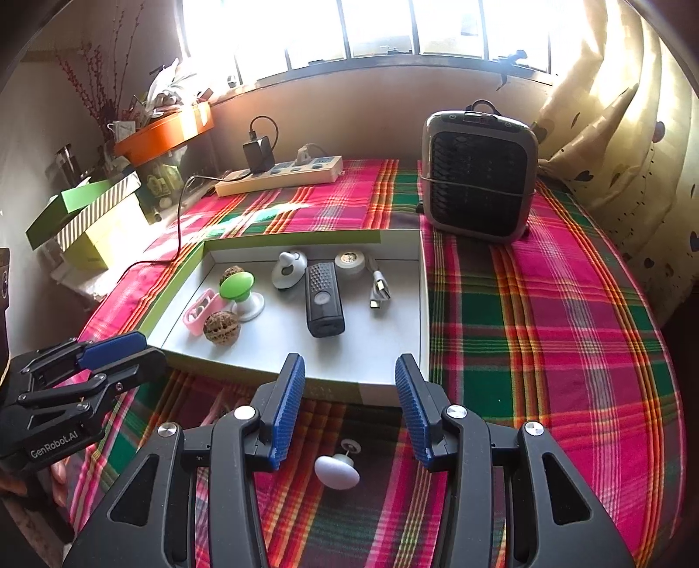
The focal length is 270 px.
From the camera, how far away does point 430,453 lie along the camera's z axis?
0.066 m

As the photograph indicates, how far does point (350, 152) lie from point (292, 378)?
0.551 meters

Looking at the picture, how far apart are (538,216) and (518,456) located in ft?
1.154

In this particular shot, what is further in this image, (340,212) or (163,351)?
(340,212)

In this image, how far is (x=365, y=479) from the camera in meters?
0.130

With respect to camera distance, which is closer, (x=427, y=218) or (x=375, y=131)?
(x=427, y=218)

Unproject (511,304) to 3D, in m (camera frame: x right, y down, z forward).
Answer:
(0.141, 0.009, 0.202)

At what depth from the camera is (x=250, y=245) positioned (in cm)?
27.1

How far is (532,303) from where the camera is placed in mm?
197

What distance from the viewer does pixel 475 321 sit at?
0.644ft

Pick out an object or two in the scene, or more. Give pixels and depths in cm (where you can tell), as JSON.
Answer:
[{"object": "grey fan heater", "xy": [478, 175], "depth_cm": 21.2}, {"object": "orange tray", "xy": [164, 133], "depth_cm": 39.6}, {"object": "USB cable", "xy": [379, 294]}, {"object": "white knob", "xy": [337, 472], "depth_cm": 11.7}]

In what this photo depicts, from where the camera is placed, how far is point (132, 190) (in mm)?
390

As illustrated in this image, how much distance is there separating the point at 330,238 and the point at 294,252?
0.119 ft

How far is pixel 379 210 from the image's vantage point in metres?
0.330

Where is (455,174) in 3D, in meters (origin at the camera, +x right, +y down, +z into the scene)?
(0.102, -0.113, 0.224)

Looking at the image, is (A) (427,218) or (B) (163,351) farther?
(A) (427,218)

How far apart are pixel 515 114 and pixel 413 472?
58.1 centimetres

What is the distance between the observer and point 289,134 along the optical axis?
535mm
